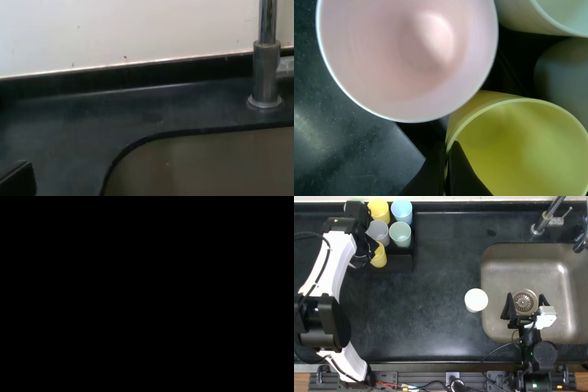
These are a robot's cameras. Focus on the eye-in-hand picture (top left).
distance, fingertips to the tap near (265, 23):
31 cm
